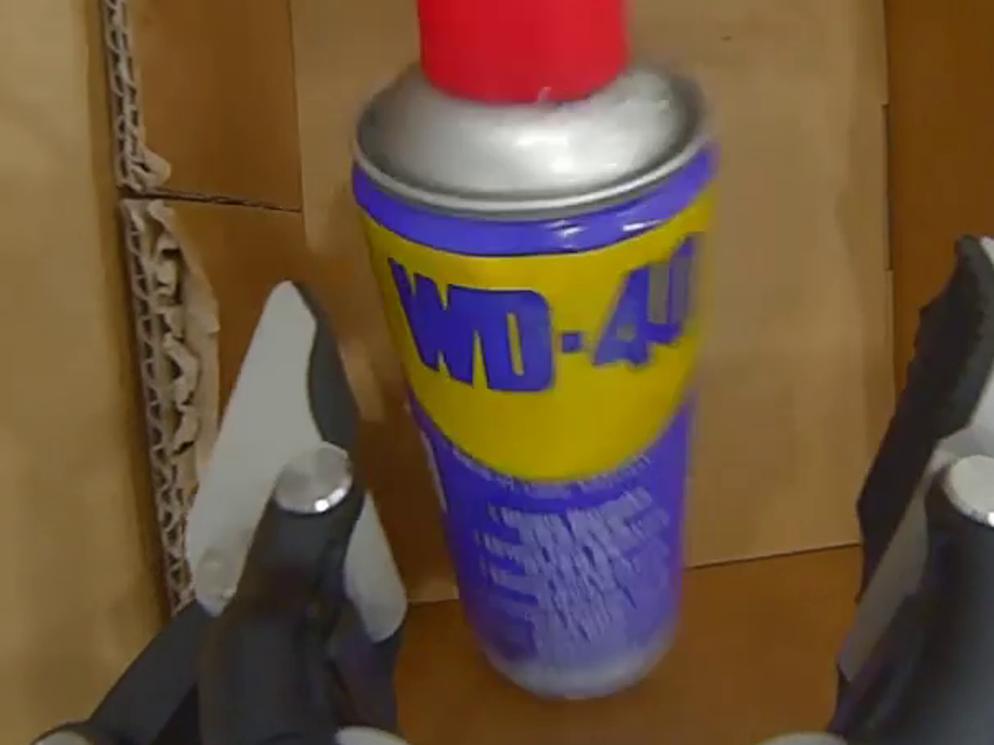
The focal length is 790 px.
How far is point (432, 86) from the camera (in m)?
0.116
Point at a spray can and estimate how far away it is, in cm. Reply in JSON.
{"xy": [530, 181], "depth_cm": 11.0}
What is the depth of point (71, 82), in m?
0.103
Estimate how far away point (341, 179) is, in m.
0.256
